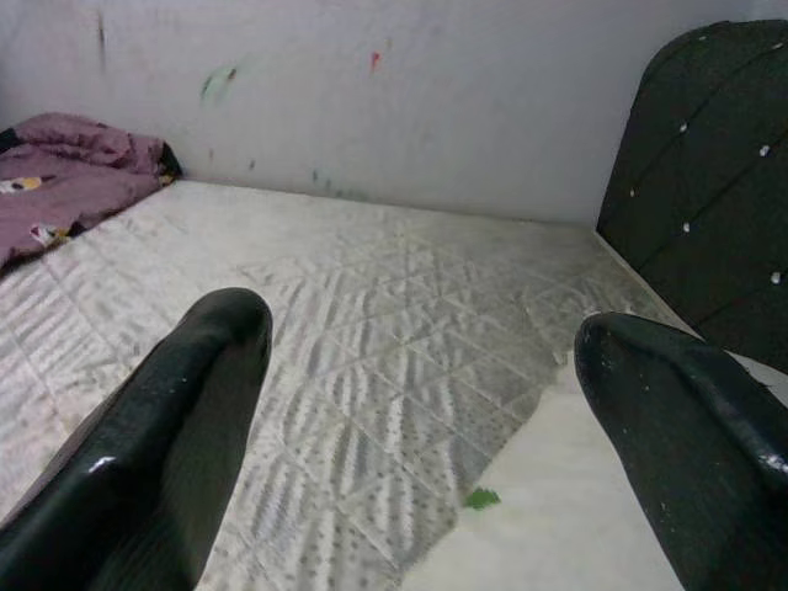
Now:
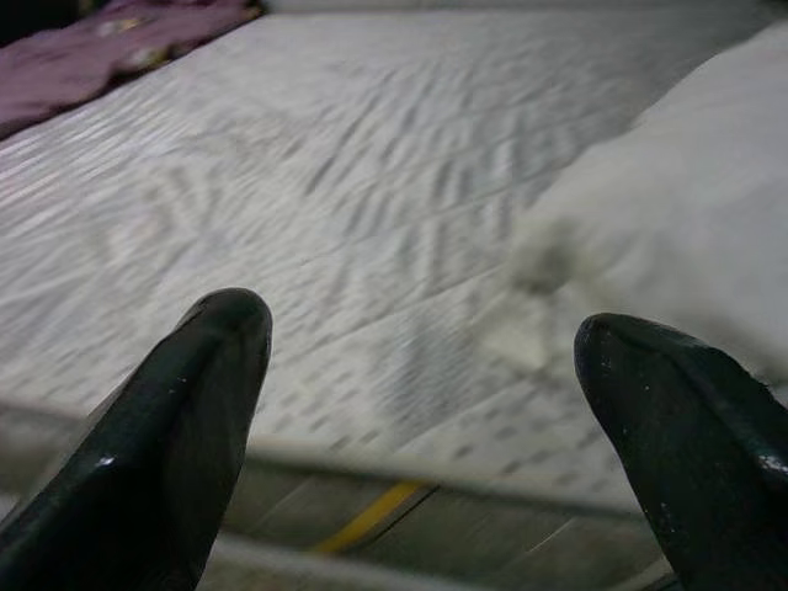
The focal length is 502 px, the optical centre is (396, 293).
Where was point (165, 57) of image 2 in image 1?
[69, 233]
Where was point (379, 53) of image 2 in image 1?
[288, 255]
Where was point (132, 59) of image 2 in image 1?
[33, 242]
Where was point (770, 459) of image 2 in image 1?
on the gripper
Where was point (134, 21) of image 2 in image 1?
[38, 181]
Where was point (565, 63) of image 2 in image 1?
[450, 289]
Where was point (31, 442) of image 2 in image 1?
out of view
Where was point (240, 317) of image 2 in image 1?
on the gripper
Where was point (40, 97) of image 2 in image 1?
out of view
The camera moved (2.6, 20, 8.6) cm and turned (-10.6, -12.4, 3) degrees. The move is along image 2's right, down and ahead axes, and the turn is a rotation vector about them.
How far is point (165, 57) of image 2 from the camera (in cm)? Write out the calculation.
In image 1: (69, 233)
Lens distortion: small
With the camera's turn undone = (69, 233) rotated by (10.6, 12.4, -3) degrees = (194, 161)
Parallax in y = 161 − 57 = 104 px
Pixels from centre = 161 − 293 = -132 px
Depth = (focal length × move down − pixels from centre × move ahead) ÷ parallax = (502 × 20 − (-132) × 8.6) ÷ 104 = (10040 − (-1135.2)) ÷ 104 = 11175.2 ÷ 104 = 107.5 cm
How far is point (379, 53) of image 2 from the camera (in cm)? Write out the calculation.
In image 1: (288, 255)
Lens distortion: small
With the camera's turn undone = (288, 255) rotated by (10.6, 12.4, -3) degrees = (393, 164)
Parallax in y = 164 − 53 = 111 px
Pixels from centre = 164 − 293 = -129 px
Depth = (focal length × move down − pixels from centre × move ahead) ÷ parallax = (502 × 20 − (-129) × 8.6) ÷ 111 = (10040 − (-1109.4)) ÷ 111 = 11149.4 ÷ 111 = 100.4 cm
